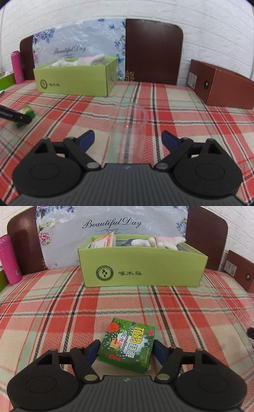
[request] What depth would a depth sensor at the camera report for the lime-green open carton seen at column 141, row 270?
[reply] About 9.3 inches.
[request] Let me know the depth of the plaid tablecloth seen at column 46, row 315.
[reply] That's 7.6 inches.
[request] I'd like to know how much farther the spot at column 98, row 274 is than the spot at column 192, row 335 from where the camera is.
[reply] Close to 2.4 inches.
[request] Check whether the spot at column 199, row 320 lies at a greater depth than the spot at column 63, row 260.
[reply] no
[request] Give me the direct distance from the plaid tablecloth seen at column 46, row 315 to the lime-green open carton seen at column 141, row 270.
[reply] About 8.1 inches.
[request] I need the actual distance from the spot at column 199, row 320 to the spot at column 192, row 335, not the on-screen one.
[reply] They're about 1.8 inches apart.
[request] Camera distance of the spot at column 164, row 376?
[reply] 2.3 inches, roughly.
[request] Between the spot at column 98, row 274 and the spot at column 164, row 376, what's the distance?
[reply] Roughly 8.7 inches in a straight line.
